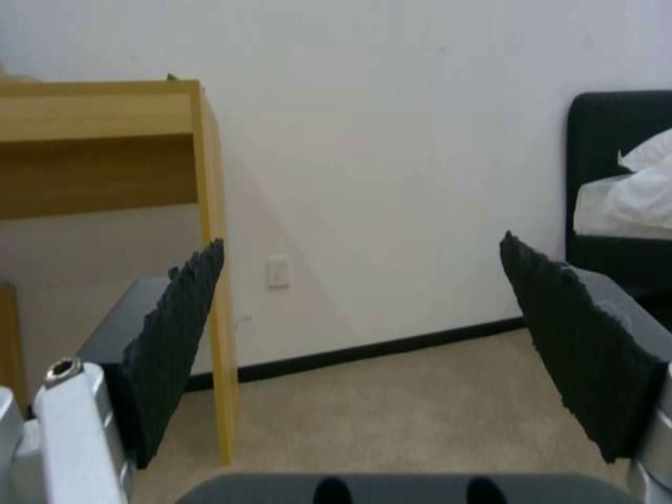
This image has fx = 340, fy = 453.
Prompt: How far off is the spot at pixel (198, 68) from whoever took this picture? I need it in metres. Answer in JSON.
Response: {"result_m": 1.26}

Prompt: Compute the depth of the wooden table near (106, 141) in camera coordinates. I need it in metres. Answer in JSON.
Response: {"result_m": 0.90}

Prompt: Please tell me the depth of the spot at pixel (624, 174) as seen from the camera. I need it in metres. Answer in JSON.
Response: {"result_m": 1.43}

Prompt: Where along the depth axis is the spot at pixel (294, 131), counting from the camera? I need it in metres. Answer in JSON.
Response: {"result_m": 1.34}

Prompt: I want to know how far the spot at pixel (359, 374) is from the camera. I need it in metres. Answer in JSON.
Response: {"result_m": 1.32}

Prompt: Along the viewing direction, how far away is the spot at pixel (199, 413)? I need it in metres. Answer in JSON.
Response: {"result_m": 1.16}

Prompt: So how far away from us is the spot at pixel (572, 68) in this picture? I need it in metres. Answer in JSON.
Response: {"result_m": 1.56}

